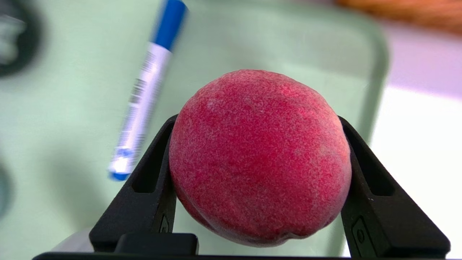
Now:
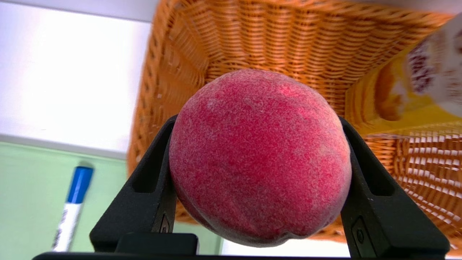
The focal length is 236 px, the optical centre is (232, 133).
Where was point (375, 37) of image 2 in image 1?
out of view
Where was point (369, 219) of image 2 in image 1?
on the gripper
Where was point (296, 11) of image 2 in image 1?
out of view
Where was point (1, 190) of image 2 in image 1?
[79, 36]
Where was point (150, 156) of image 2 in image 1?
on the gripper
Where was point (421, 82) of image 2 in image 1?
out of view
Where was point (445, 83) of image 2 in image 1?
out of view
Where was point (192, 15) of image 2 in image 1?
out of view
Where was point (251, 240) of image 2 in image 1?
on the gripper
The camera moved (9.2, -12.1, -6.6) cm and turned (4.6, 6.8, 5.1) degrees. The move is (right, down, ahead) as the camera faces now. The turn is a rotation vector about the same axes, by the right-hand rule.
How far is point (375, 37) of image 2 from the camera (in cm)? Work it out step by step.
Same point in image 1: out of view, so can't triangulate
Estimated depth ~ 21.0 cm
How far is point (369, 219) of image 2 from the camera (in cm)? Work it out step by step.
Same point in image 1: it moves with the camera, so can't triangulate
Estimated depth ~ 7.7 cm
